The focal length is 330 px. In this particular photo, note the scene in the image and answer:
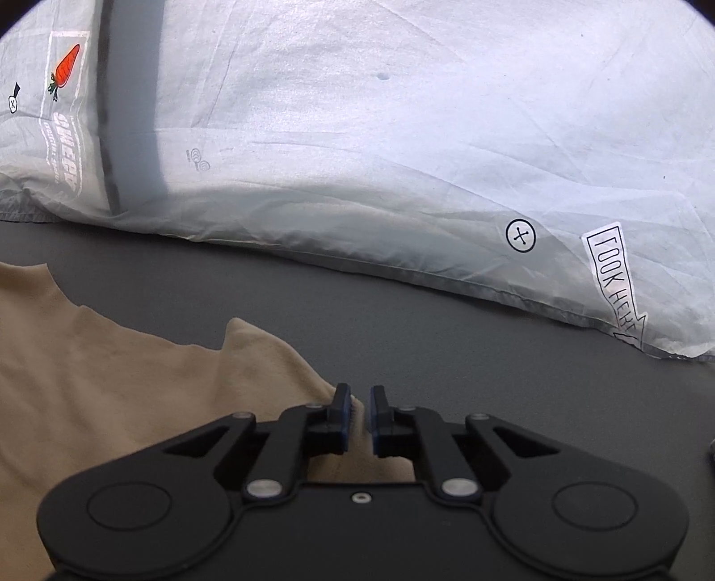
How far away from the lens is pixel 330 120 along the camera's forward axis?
0.634ft

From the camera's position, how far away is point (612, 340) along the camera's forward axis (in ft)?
0.850

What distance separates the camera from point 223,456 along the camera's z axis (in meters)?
0.064

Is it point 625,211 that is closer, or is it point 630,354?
point 625,211

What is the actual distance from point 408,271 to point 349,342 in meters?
0.080

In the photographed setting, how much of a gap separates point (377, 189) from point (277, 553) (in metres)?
0.241

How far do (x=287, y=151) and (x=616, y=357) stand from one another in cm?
32.8

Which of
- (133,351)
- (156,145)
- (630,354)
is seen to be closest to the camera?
(133,351)

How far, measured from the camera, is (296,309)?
215 millimetres

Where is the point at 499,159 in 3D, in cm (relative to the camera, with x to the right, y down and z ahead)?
(9.7, -10.9, 21.0)

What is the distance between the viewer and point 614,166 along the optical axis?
0.190 m

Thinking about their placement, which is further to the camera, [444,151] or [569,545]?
[444,151]

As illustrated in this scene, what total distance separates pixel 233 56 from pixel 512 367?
11.15 inches

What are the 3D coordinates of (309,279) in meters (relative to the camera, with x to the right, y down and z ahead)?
(-0.041, -0.022, 0.240)

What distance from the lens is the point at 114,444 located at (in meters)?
0.116

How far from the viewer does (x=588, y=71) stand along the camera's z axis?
0.462 ft

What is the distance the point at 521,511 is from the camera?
46 millimetres

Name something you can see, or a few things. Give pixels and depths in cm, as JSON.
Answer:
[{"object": "cross", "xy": [520, 235], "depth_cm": 25.4}, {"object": "arrow label", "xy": [615, 286], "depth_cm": 25.7}, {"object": "white sheet", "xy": [402, 133], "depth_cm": 19.9}, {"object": "shirt", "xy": [111, 402], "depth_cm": 13.3}]
